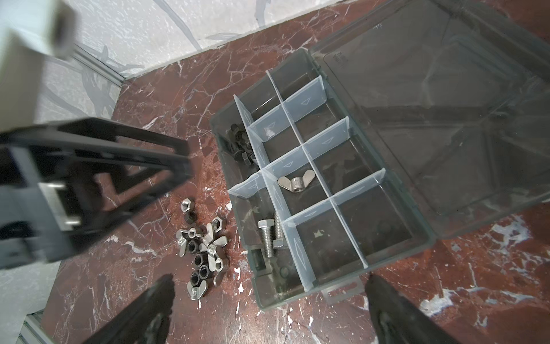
Rotate the picture so its left edge becomes the top. Is the screw at pixel [264, 224] now below or above the lid? Answer: Above.
Measuring horizontal pixel position from the image's left edge, is the lid nearer to that edge than the black nut at pixel [190, 218]? Answer: No.
A scan reads the image's pixels row by row starting from the bottom. Which does it reach first, the lid or the screw at pixel [264, 224]? Answer: The screw.
